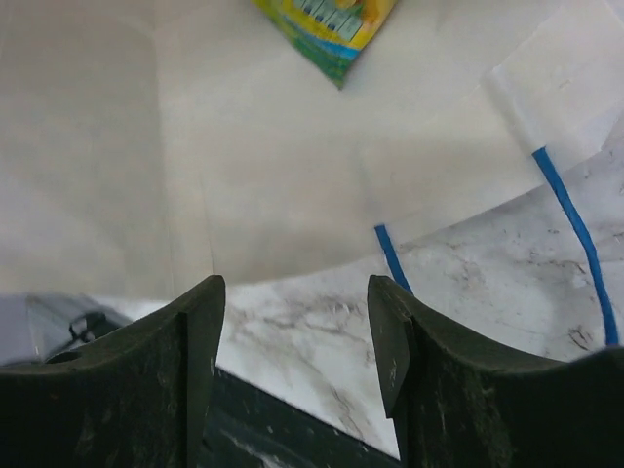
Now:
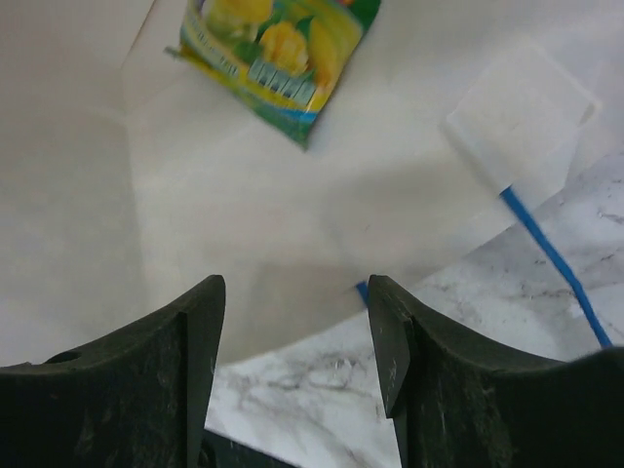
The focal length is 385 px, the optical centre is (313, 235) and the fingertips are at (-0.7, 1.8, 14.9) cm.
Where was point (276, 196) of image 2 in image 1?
[303, 132]
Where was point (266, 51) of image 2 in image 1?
out of view
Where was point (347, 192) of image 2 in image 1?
[376, 136]
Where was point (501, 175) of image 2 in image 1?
[537, 135]
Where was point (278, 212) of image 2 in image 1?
[303, 148]
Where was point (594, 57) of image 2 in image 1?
out of view
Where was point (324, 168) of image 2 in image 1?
[358, 109]
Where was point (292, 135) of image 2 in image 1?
[330, 70]
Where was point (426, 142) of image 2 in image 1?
[466, 94]
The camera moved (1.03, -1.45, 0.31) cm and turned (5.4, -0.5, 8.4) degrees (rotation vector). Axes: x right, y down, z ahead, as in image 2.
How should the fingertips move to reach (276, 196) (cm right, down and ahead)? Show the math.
Match in image 1: (303, 132)
Lens distortion: small
With the camera's turn undone = (303, 132) rotated by (-5.4, 0.5, -8.4) degrees = (295, 172)
Parallax in y = 172 − 196 = -24 px
Pixels from centre = 172 − 235 = -63 px
Depth = (focal length × move down − pixels from centre × move ahead) / parallax = (385 × (-1.45) − (-63) × 0.31) / (-24) = (-558.25 − (-19.53)) / (-24) = -538.72 / (-24) = 22.4 cm
Right of the camera = (x − centre x) × depth / focal length = (276 − 313) × 22.4 / 385 = -2.2 cm
Down from the camera = (y − centre y) × depth / focal length = (196 − 235) × 22.4 / 385 = -2.3 cm
From the fingertips = (right, down, depth) − fingertips = (-2.2, -2.3, 22.4) − (-0.7, 1.8, 14.9) = (-1.5, -4.1, 7.5) cm
If I closed now, would that point be between the fingertips? no
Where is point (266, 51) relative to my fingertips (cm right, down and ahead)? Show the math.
Match in image 1: out of view, so can't triangulate
Depth ≈ 20.6 cm
Right of the camera = (x − centre x) × depth / focal length = (266 − 313) × 20.6 / 385 = -2.5 cm
Down from the camera = (y − centre y) × depth / focal length = (51 − 235) × 20.6 / 385 = -9.8 cm
From the fingertips = (right, down, depth) − fingertips = (-2.5, -9.8, 20.6) − (-0.7, 1.8, 14.9) = (-1.8, -11.6, 5.7) cm
If I closed now, would that point be between the fingertips? no
